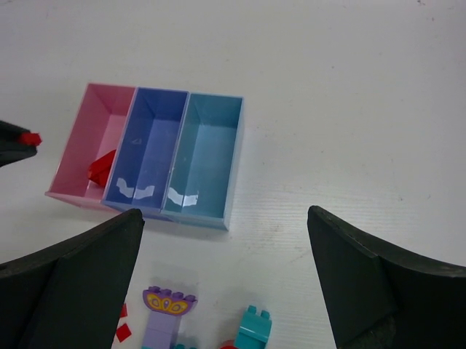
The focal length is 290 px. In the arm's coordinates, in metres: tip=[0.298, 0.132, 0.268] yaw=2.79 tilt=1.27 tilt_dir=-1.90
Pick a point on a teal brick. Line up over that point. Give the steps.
Teal brick: pixel (254, 331)
Where the gripper would land: (246, 262)
Error right in the image ≈ 0.009 m
Error up in the image ≈ -0.074 m
Image right, in the arm's axes = (cos(yaw), sin(yaw)) = (cos(2.79), sin(2.79)) = (-0.939, 0.344)
Image up, in the arm's axes = (-sin(yaw), cos(yaw)) = (-0.344, -0.939)
Move = error right * image right + error up * image up = 0.009 * (-0.939, 0.344) + (-0.074) * (-0.344, -0.939) = (0.017, 0.073) m
Target = tip + move = (0.298, 0.132) + (0.017, 0.073) = (0.315, 0.205) m
Distance to move = sqrt(0.017^2 + 0.073^2) = 0.075 m
Lined up before moving (within 0.02 m)? 0.075 >= 0.02, so no
